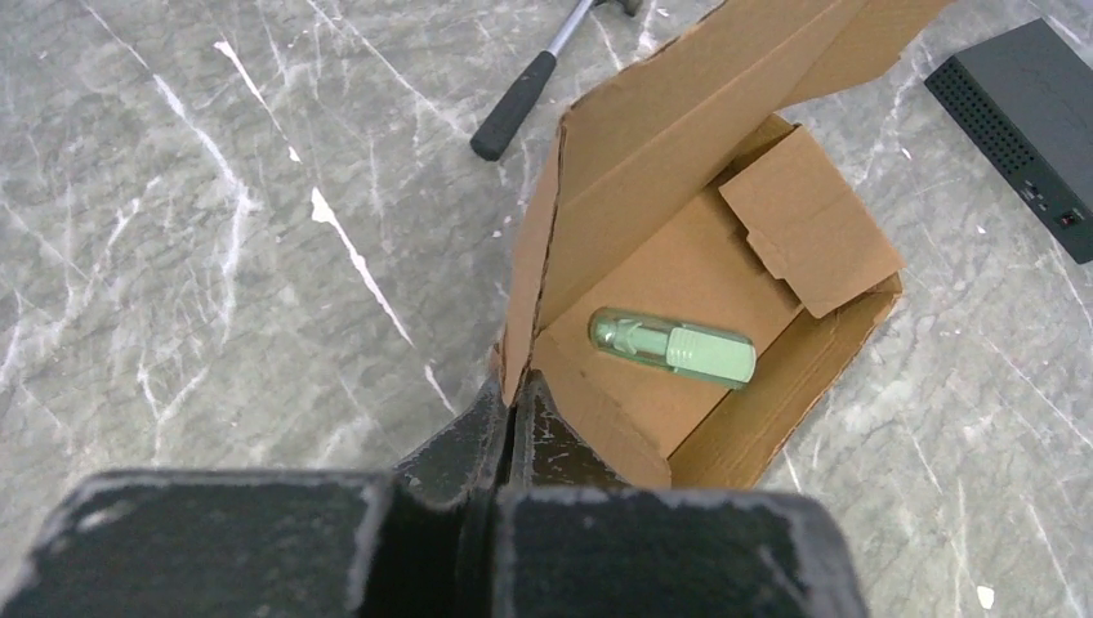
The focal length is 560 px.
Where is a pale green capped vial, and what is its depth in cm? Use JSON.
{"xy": [673, 348], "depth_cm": 26.3}
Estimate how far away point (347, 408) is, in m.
0.258
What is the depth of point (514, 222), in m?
0.303
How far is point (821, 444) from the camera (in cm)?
28.6
